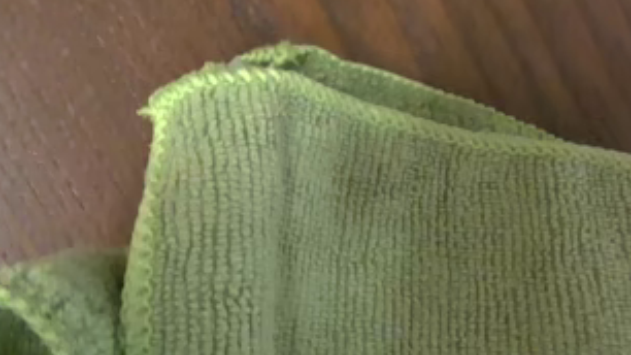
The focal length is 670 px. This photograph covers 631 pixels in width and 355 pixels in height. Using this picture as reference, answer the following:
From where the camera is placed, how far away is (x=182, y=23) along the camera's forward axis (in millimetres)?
147

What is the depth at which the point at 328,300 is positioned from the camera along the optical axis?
14.2cm

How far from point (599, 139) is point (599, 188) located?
23 millimetres

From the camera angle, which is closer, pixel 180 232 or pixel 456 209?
pixel 180 232

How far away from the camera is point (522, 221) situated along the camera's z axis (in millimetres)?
157

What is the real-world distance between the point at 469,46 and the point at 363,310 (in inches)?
2.72

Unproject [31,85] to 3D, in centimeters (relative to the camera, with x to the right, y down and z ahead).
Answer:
(-6.1, -2.0, 13.6)

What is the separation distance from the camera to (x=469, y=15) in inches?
6.66

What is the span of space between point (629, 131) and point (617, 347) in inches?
2.22

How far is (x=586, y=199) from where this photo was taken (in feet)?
0.524

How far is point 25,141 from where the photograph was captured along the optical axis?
13.5 centimetres

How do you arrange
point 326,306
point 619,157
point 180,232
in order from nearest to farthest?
point 180,232
point 326,306
point 619,157

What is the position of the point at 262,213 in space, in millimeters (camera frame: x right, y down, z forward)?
(-10, 7, 126)

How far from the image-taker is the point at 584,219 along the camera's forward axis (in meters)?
0.159

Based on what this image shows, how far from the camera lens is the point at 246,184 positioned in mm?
124

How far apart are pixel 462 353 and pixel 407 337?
1.3cm

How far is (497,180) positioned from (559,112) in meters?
0.032

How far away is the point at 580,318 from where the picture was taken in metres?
0.155

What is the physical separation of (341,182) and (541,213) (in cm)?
4.6

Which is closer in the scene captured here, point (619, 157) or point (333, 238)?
point (333, 238)

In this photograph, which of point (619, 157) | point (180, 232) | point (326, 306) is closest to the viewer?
point (180, 232)

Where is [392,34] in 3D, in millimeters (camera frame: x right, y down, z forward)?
(17, -34, 163)
